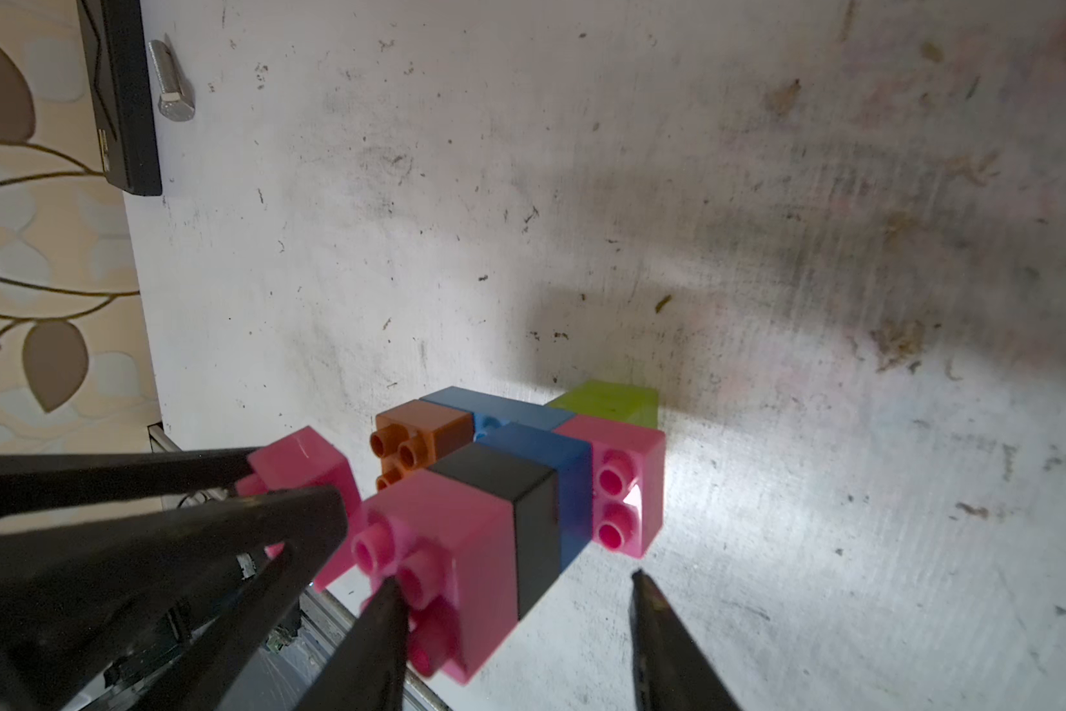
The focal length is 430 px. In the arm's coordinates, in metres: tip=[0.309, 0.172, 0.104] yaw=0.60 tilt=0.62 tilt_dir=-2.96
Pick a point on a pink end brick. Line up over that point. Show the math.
Pink end brick: pixel (629, 448)
Spot straight below the gripper: (610, 500)
Offset right in the image ≈ 0.003 m
Offset up in the image ≈ 0.015 m
Image right, in the arm's axes = (cos(yaw), sin(yaw)) = (cos(0.60), sin(0.60)) = (0.825, 0.565)
Image up, in the arm's axes = (-sin(yaw), cos(yaw)) = (-0.565, 0.825)
Move = offset right * image right + offset up * image up = 0.003 * (0.825, 0.565) + 0.015 * (-0.565, 0.825) = (-0.006, 0.014) m
New position = tip + move = (0.309, 0.172) + (-0.006, 0.014) = (0.303, 0.186) m
Distance to move = sqrt((-0.006)^2 + 0.014^2) = 0.015 m
Lined up to begin with (within 0.02 m)? 0.015 < 0.02, so yes
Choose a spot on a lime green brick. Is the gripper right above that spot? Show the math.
Lime green brick: pixel (599, 399)
Spot straight below the gripper: (610, 500)
Offset right in the image ≈ -0.022 m
Offset up in the image ≈ 0.016 m
Image right, in the arm's axes = (cos(yaw), sin(yaw)) = (cos(0.60), sin(0.60)) = (0.825, 0.565)
Image up, in the arm's axes = (-sin(yaw), cos(yaw)) = (-0.565, 0.825)
Move = offset right * image right + offset up * image up = -0.022 * (0.825, 0.565) + 0.016 * (-0.565, 0.825) = (-0.027, 0.001) m
New position = tip + move = (0.309, 0.172) + (-0.027, 0.001) = (0.282, 0.173) m
Distance to move = sqrt((-0.027)^2 + 0.001^2) = 0.027 m
Lined up (within 0.02 m)? 0.027 >= 0.02, so no
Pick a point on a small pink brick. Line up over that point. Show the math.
Small pink brick: pixel (298, 461)
Spot straight below the gripper: (610, 500)
Offset right in the image ≈ -0.085 m
Offset up in the image ≈ 0.010 m
Image right, in the arm's axes = (cos(yaw), sin(yaw)) = (cos(0.60), sin(0.60)) = (0.825, 0.565)
Image up, in the arm's axes = (-sin(yaw), cos(yaw)) = (-0.565, 0.825)
Move = offset right * image right + offset up * image up = -0.085 * (0.825, 0.565) + 0.010 * (-0.565, 0.825) = (-0.076, -0.040) m
New position = tip + move = (0.309, 0.172) + (-0.076, -0.040) = (0.233, 0.132) m
Distance to move = sqrt((-0.076)^2 + (-0.040)^2) = 0.086 m
Lined up to begin with (within 0.02 m)? 0.086 >= 0.02, so no
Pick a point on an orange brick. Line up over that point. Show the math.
Orange brick: pixel (423, 432)
Spot straight below the gripper: (610, 500)
Offset right in the image ≈ -0.065 m
Offset up in the image ≈ 0.012 m
Image right, in the arm's axes = (cos(yaw), sin(yaw)) = (cos(0.60), sin(0.60)) = (0.825, 0.565)
Image up, in the arm's axes = (-sin(yaw), cos(yaw)) = (-0.565, 0.825)
Move = offset right * image right + offset up * image up = -0.065 * (0.825, 0.565) + 0.012 * (-0.565, 0.825) = (-0.060, -0.027) m
New position = tip + move = (0.309, 0.172) + (-0.060, -0.027) = (0.249, 0.145) m
Distance to move = sqrt((-0.060)^2 + (-0.027)^2) = 0.066 m
Lined up to begin with (within 0.02 m)? 0.066 >= 0.02, so no
